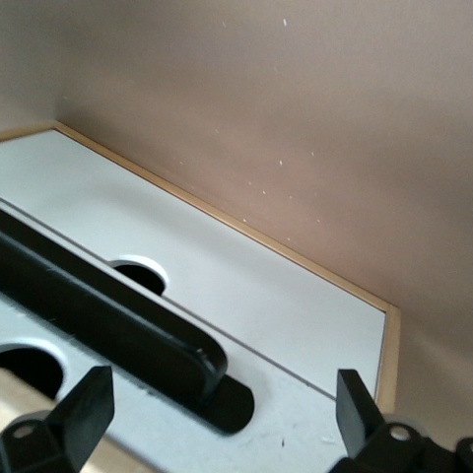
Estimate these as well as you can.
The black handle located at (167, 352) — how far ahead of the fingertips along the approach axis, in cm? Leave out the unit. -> 3.1
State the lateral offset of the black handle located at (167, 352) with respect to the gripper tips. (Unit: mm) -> left 33
